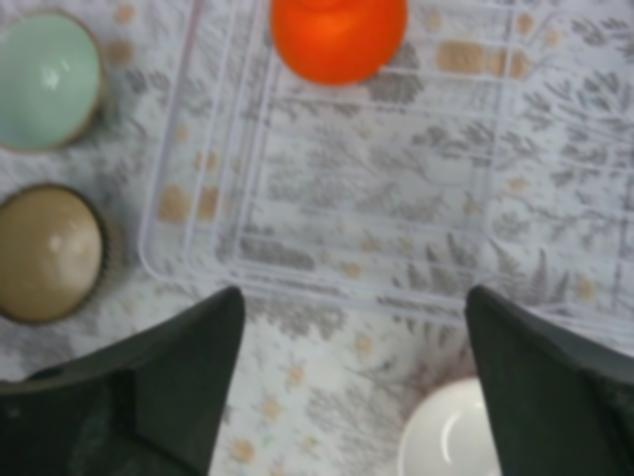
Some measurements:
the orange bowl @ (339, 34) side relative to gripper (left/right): left
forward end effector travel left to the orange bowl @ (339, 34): 229 millimetres
